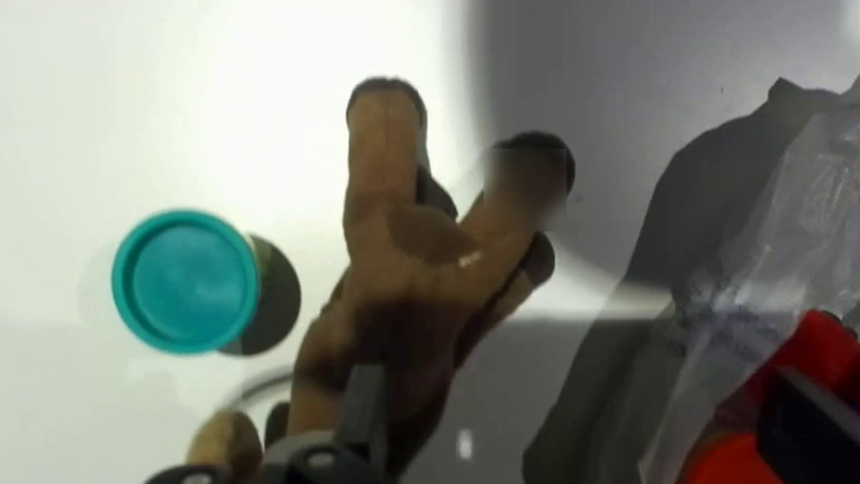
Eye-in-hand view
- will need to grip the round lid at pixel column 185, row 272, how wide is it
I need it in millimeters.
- 51 millimeters
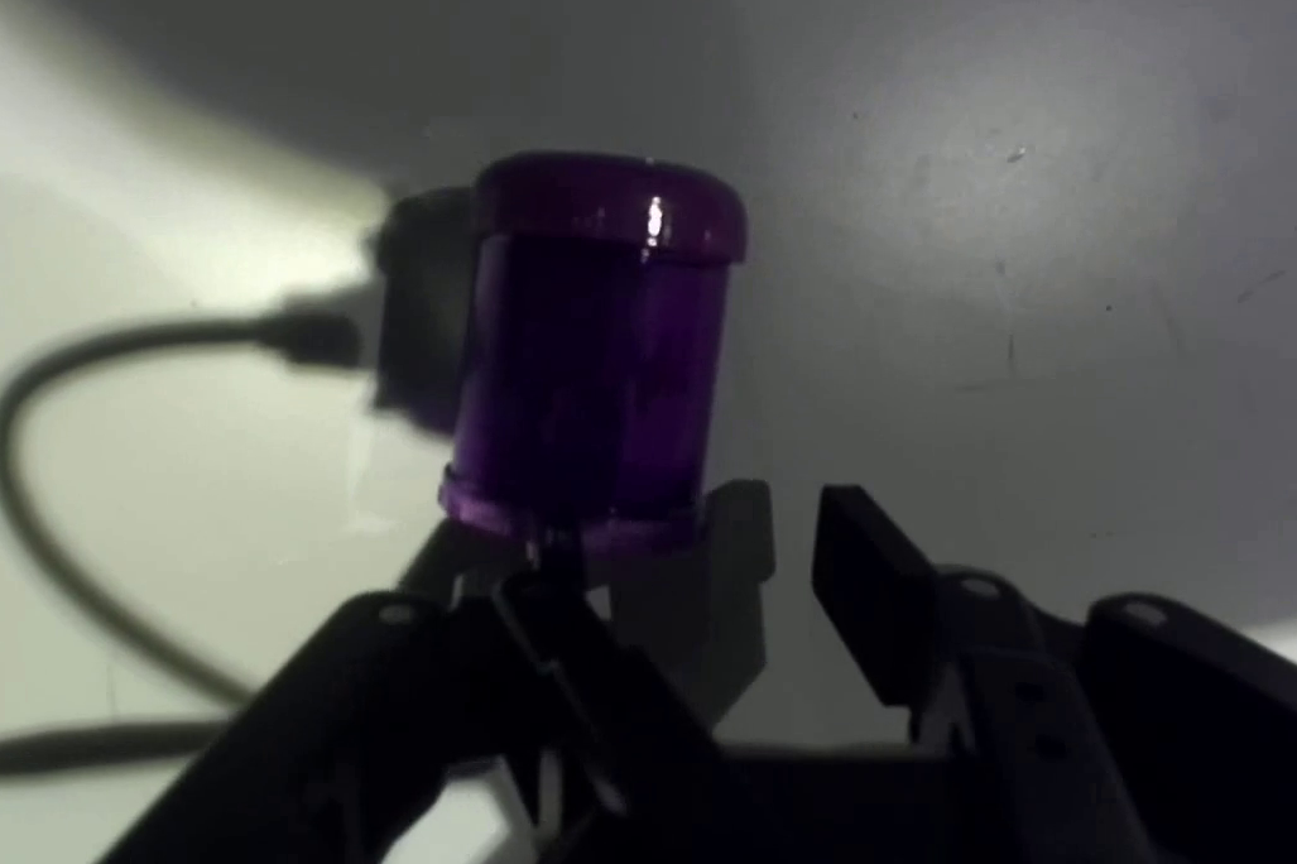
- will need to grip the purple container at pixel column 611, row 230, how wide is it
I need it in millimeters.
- 39 millimeters
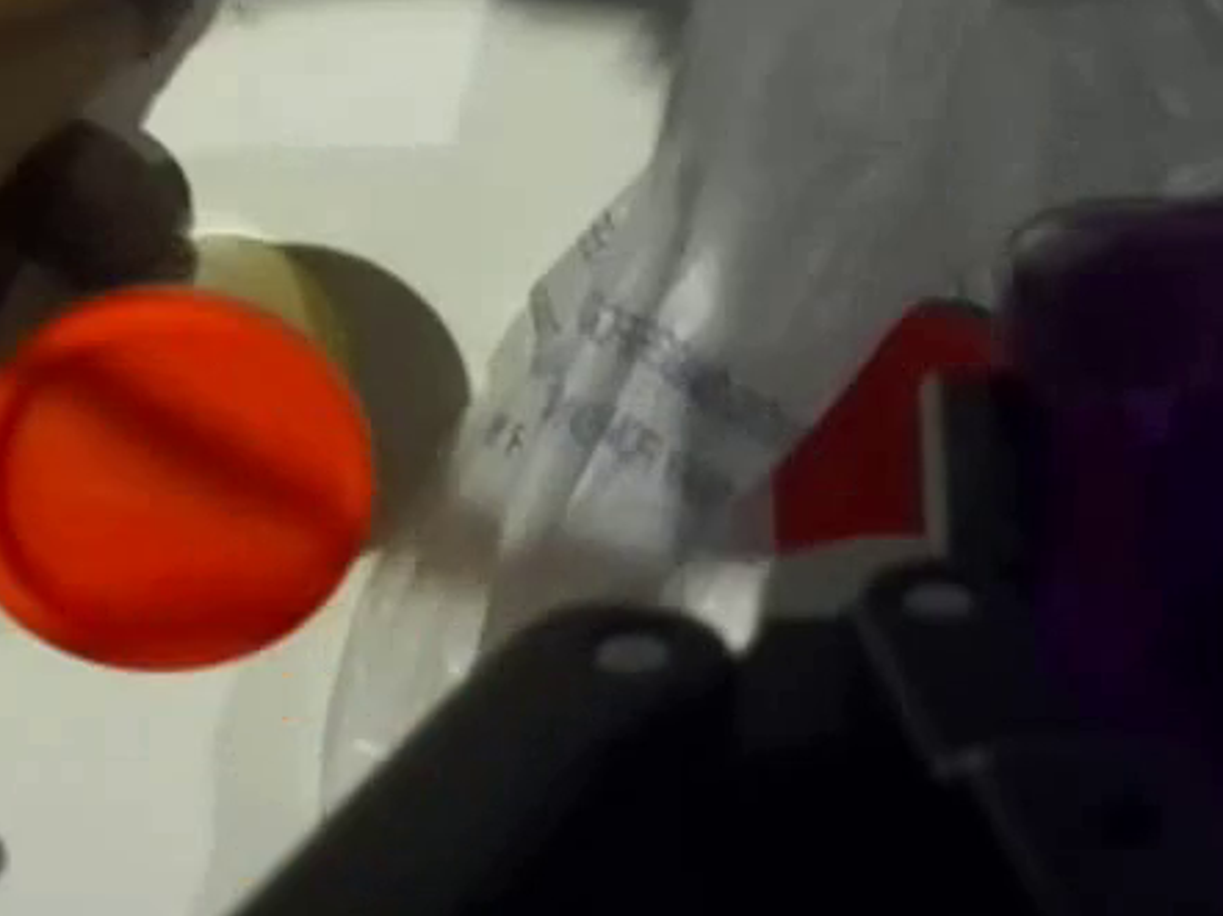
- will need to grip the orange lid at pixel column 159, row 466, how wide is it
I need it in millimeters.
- 52 millimeters
